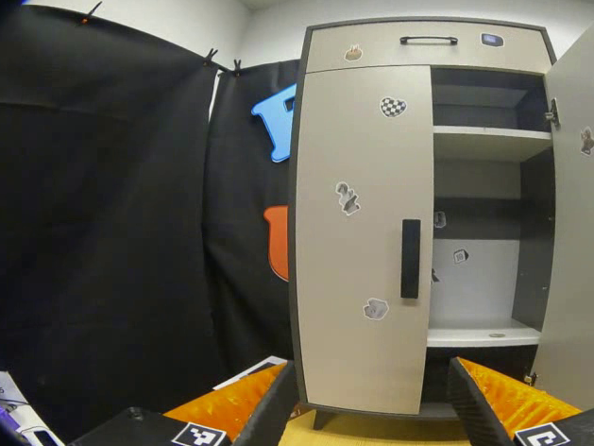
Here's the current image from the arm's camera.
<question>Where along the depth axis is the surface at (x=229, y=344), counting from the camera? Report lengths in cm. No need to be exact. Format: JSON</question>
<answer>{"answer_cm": 86}</answer>
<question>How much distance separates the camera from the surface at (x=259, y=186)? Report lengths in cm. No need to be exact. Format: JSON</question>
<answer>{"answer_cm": 81}</answer>
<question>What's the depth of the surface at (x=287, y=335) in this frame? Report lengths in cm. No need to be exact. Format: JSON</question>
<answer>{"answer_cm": 79}</answer>
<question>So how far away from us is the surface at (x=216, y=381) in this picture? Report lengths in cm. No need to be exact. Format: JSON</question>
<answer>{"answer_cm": 86}</answer>
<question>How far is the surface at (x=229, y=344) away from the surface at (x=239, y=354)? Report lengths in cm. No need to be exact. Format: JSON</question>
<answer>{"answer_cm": 5}</answer>
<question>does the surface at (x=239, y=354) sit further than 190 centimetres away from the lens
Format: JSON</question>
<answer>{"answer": false}</answer>
